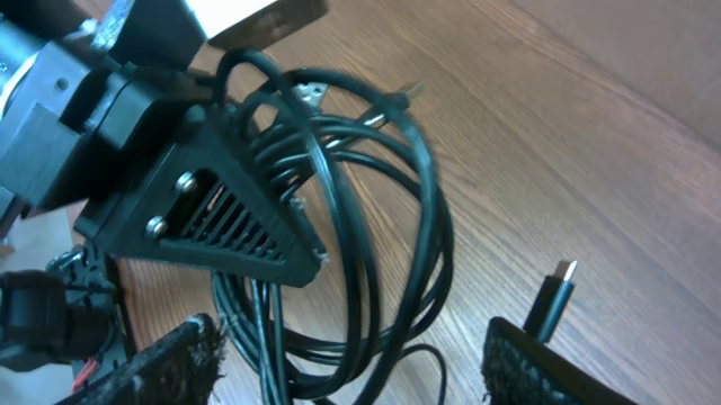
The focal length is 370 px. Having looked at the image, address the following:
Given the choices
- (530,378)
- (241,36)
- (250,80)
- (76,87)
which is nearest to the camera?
(530,378)

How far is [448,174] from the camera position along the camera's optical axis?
491 mm

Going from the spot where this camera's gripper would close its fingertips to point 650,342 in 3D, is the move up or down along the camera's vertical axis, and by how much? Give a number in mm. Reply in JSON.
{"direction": "down", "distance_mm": 110}

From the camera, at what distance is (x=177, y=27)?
137mm

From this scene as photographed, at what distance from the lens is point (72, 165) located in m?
0.109

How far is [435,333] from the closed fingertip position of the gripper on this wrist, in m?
0.349

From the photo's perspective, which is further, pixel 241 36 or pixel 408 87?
pixel 408 87

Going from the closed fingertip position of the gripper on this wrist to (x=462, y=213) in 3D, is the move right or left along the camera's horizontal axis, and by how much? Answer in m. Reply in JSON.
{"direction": "right", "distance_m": 0.134}

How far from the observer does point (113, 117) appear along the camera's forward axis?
10.5 centimetres

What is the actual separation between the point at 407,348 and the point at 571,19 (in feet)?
1.664

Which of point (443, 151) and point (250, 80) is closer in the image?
point (443, 151)

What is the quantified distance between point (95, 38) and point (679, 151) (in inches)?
22.90

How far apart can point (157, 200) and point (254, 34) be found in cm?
6.9

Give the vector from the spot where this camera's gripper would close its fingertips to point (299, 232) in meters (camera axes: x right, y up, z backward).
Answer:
(-0.023, 0.022, -0.052)

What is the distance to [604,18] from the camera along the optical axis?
0.476 m

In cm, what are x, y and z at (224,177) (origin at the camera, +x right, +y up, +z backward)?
(-4.7, 0.8, -13.0)

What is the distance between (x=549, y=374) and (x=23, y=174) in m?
0.142

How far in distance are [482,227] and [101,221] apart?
1.335 feet

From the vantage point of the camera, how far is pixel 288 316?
17.84 inches

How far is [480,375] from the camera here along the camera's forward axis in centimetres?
38.6

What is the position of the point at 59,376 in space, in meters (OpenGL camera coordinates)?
(-0.389, -0.229, -0.472)

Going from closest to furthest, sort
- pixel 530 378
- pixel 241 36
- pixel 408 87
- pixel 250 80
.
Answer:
1. pixel 530 378
2. pixel 241 36
3. pixel 408 87
4. pixel 250 80

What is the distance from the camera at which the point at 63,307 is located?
387mm

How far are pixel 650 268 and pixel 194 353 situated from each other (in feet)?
1.571

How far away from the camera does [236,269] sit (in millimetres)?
144

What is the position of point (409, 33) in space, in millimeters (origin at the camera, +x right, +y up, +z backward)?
(88, 283, -615)
